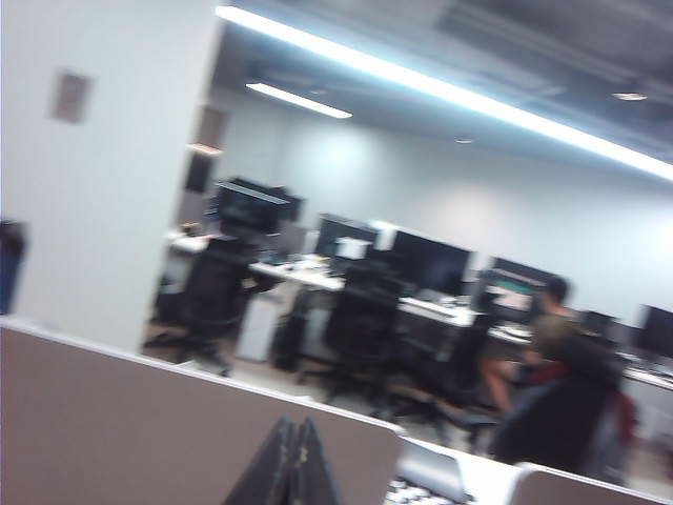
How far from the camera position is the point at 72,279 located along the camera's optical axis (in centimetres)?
203.7

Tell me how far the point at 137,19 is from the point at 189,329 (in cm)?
156.5

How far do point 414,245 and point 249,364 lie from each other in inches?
54.04

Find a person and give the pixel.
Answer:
[549,332]

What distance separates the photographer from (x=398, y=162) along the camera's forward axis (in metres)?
5.271

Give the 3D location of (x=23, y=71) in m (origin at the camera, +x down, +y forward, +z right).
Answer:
(-0.687, 1.826, -1.217)

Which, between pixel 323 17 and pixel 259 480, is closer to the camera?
pixel 259 480

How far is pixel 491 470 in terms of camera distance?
1.521 m

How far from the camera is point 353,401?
10.043 ft

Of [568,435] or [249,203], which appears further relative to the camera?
[249,203]

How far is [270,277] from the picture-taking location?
333.7cm

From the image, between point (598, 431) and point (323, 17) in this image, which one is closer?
point (598, 431)

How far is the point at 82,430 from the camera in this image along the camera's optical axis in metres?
0.756

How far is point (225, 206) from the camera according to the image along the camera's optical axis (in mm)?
2951

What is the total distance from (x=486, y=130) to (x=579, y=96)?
96.2 centimetres

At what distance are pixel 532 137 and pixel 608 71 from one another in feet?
3.558

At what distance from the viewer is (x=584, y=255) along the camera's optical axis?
14.963 ft

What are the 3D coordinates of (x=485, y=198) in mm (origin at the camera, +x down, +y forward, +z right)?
(-540, 4907, 1463)
